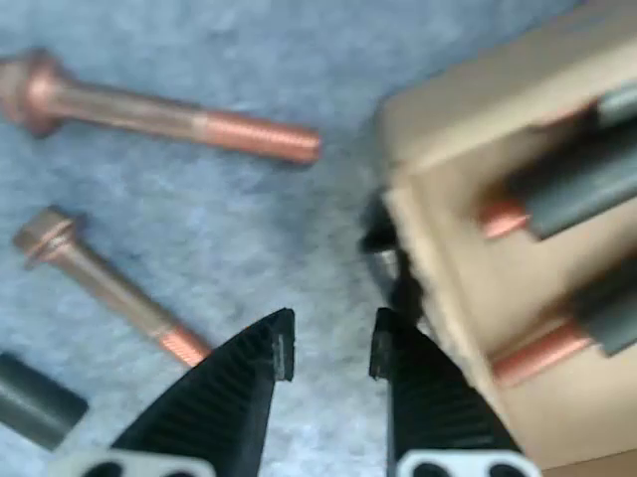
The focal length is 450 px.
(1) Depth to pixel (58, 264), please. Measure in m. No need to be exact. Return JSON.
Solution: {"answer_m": 0.12}
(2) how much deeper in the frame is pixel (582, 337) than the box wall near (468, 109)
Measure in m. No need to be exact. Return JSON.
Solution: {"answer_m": 0.06}
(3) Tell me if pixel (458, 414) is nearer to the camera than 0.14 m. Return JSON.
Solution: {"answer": true}
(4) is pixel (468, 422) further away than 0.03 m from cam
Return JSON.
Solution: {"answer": true}
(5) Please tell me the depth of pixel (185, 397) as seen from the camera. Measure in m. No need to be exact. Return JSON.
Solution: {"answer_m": 0.09}
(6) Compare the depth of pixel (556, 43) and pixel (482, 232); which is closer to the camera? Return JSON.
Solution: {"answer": "pixel (556, 43)"}
